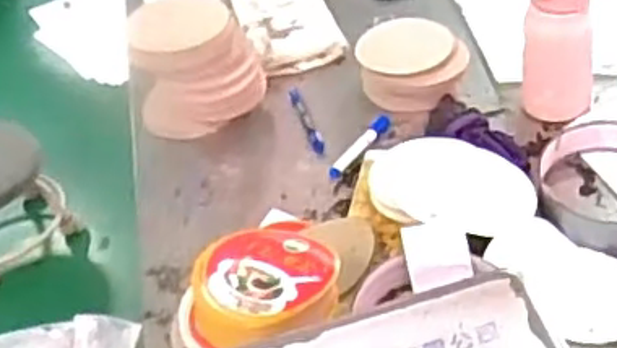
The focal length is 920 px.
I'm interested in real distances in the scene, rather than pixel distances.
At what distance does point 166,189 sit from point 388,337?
0.63 metres

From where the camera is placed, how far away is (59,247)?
7.025 ft

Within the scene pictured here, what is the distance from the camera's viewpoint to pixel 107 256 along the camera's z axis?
86.21 inches

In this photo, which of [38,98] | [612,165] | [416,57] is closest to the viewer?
[612,165]

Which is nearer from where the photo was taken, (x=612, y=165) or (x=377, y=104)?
(x=612, y=165)

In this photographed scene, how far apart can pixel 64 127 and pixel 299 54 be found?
1.15 meters

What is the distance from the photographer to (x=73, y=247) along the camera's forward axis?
2132mm

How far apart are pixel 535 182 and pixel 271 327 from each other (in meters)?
0.43

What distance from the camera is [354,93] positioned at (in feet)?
4.50

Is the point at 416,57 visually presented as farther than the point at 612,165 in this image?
Yes

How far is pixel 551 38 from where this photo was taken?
121.2cm

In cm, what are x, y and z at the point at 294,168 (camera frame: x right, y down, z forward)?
(-1.6, -0.7, 126.9)

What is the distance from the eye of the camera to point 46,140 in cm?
236.4

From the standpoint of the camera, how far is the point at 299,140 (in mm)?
1312

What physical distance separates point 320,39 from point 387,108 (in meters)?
0.18

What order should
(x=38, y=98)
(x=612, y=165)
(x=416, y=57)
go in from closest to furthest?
(x=612, y=165) → (x=416, y=57) → (x=38, y=98)

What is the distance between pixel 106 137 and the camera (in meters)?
2.41

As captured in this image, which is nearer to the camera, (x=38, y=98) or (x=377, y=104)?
(x=377, y=104)

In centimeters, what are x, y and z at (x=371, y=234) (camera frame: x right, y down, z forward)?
(7.6, 7.3, 110.8)

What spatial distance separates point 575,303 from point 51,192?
1404 mm

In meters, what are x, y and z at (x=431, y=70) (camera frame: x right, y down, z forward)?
(0.176, -0.147, 1.317)

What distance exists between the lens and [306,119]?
1.35 meters

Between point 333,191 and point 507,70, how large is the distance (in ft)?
1.16
